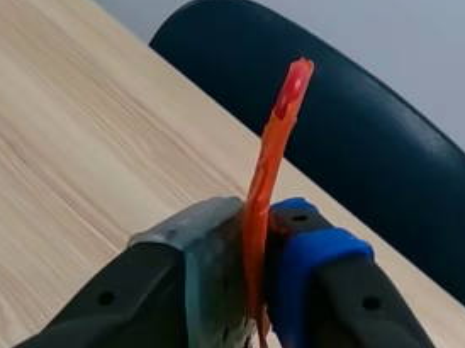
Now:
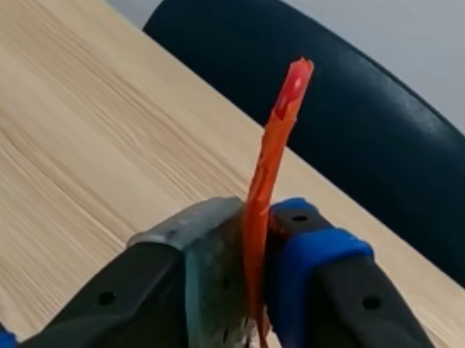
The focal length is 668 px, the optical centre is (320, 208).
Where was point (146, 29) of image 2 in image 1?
[152, 45]
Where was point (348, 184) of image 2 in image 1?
[350, 201]
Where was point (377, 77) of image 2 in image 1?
[380, 95]
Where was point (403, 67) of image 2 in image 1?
[404, 85]
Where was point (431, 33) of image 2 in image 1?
[433, 52]
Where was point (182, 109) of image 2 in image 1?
[186, 124]
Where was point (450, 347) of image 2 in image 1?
out of view
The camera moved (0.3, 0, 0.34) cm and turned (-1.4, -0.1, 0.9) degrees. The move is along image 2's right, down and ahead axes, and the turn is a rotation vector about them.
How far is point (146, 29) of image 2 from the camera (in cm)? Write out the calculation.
In image 1: (152, 45)
Lens distortion: small
Without the rotation = (152, 45) rotated by (1.4, 0.1, -0.9) degrees = (150, 30)
Parallax in x = 150 − 146 = 4 px, too small to triangulate
Depth by eye ≈ 70.4 cm
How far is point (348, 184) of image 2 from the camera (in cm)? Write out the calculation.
In image 1: (350, 201)
Lens distortion: small
Without the rotation = (350, 201) rotated by (1.4, 0.1, -0.9) degrees = (351, 184)
Parallax in x = 351 − 348 = 3 px, too small to triangulate
Depth by eye ≈ 67.2 cm
